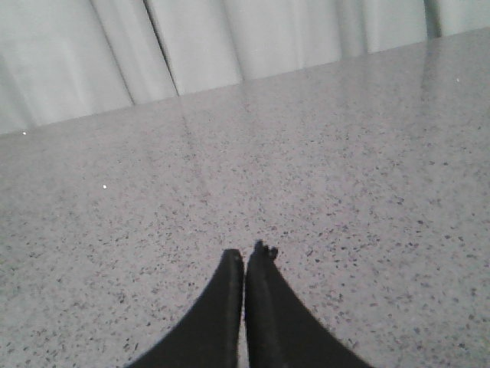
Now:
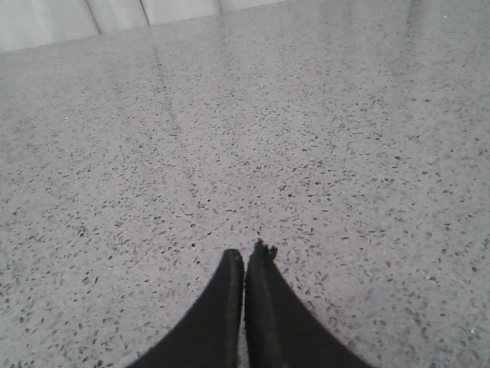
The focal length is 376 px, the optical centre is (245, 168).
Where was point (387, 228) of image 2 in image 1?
[413, 294]
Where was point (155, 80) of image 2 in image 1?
[186, 148]
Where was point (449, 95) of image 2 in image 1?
[467, 158]
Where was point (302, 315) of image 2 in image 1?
on the gripper
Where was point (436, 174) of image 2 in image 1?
[459, 238]
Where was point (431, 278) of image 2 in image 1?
[460, 346]
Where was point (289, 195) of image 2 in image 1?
[317, 261]
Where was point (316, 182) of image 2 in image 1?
[342, 247]
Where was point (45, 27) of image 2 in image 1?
[85, 101]
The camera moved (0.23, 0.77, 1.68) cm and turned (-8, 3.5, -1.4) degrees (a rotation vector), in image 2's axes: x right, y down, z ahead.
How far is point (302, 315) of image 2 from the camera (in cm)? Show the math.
Match in image 1: it moves with the camera, so can't triangulate
Estimated depth ≈ 7.8 cm
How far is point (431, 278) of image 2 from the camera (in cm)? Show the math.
Match in image 1: (460, 346)
Lens distortion: small
Corrected for the turn = (460, 346) rotated by (8, -3.5, 1.4) degrees = (417, 285)
Disparity in x = 417 - 431 = -14 px
Pixels from centre = 417 - 245 = 172 px
Depth = (focal length × move right - pixels from centre × move ahead) / disparity = (376 × 0.23 - 172 × 1.68) / (-14) = (86.48 - 288.96) / (-14) = -202.48 / (-14) = 14.5 cm
